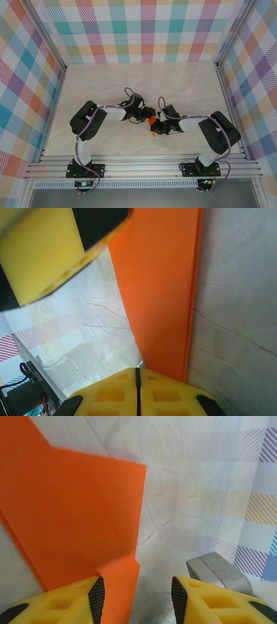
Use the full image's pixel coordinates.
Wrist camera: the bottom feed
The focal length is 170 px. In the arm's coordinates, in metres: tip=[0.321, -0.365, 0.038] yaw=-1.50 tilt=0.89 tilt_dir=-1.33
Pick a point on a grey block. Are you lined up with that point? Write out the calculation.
Grey block: pixel (216, 572)
Where the gripper would land if lowered vertically: (113, 572)
Gap right in the picture ≈ 0.040 m
Gap up in the picture ≈ -0.001 m
Picture right, in the arm's axes = (cos(yaw), sin(yaw)) = (cos(-1.50), sin(-1.50)) = (0.071, -0.997)
Picture up, in the arm's axes = (-sin(yaw), cos(yaw)) = (0.997, 0.071)
Move = gap right · picture right + gap up · picture up = 0.040 · (0.071, -0.997) + (-0.001) · (0.997, 0.071) = (0.002, -0.040) m
Goal = tip + move = (0.321, -0.365) + (0.002, -0.040) = (0.323, -0.405) m
Distance to move = √(0.002² + (-0.040)²) = 0.040 m
Lined up (within 0.02 m)? 0.040 ≥ 0.02, so no
